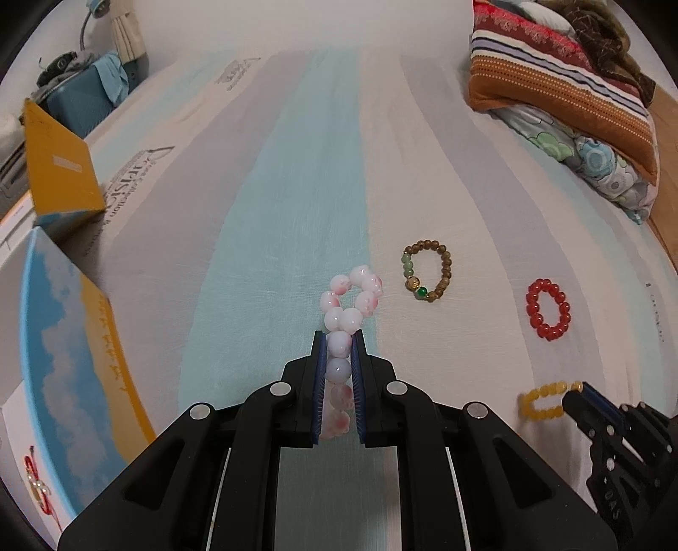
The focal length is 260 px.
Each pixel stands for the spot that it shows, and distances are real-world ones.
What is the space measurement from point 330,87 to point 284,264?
52.6cm

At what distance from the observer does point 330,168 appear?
31.2 cm

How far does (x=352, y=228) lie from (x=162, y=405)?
0.233m

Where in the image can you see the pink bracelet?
(350, 305)

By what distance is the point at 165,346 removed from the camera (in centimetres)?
17.2

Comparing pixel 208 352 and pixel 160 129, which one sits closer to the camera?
pixel 208 352

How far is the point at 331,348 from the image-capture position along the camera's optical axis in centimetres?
11.5

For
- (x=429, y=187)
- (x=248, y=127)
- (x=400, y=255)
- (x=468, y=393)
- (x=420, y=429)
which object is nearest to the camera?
(x=420, y=429)

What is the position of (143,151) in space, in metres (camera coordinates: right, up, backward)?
(-0.369, 0.241, -0.349)

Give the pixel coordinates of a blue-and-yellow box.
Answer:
[72, 339]

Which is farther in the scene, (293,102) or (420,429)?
(293,102)

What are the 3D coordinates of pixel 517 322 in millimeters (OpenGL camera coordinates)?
(173, -42, -205)

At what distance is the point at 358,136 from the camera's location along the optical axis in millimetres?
371

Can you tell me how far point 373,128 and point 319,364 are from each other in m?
0.425

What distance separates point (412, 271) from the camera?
0.223m

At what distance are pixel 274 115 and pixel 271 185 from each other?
9.31 inches

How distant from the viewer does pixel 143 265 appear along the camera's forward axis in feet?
0.694

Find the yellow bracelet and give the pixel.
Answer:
(547, 399)

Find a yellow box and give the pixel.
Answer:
(59, 165)

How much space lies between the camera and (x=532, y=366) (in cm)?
18.1

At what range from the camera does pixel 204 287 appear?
20.4 cm
